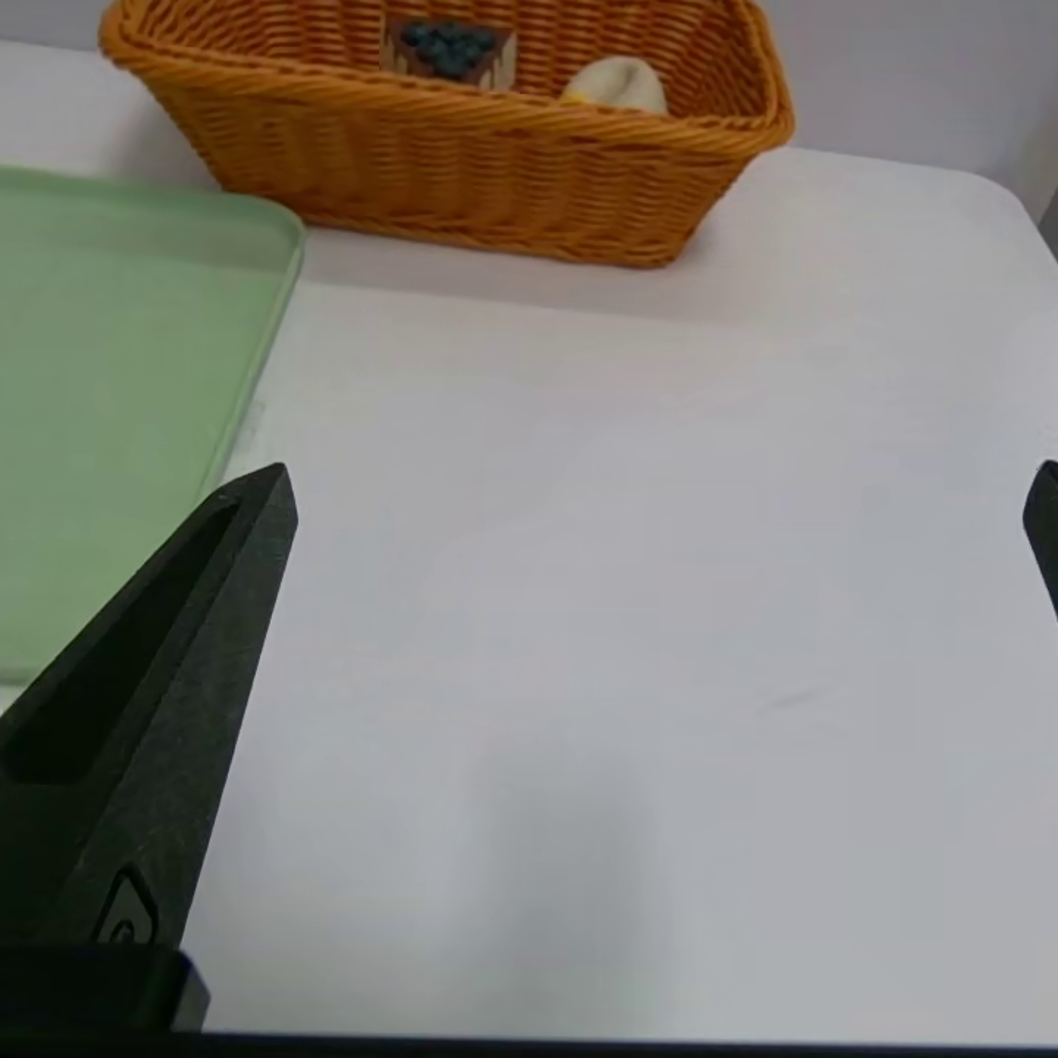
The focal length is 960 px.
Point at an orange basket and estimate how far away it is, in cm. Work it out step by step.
Position in the image: (394, 156)
Opposite edges: (184, 133), (791, 133)
Apparent size = 791 − 184 = 607 px
Actual size ≈ 25.6 cm
Distance from the camera = focal length × actual size ÷ apparent size = 960 × 25.6 ÷ 607 = 40.5 cm
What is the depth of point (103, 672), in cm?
8.5
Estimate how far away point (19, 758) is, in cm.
7.5
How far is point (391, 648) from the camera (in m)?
0.303
